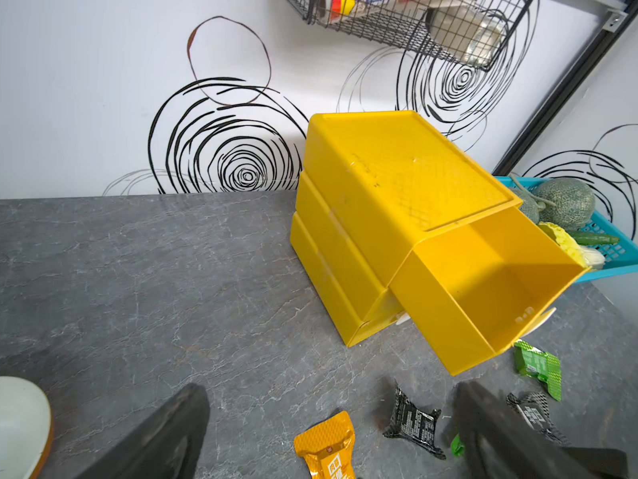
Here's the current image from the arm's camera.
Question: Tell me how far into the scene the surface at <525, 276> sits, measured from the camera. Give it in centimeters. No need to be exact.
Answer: 32 cm

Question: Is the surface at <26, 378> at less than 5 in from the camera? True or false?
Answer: false

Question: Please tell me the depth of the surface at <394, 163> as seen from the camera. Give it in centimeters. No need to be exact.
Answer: 30 cm

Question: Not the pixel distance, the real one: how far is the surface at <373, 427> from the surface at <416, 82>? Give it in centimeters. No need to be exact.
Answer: 58 cm

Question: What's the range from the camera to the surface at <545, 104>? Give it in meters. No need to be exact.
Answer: 0.68 m

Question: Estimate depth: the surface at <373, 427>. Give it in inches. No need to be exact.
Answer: 13 in

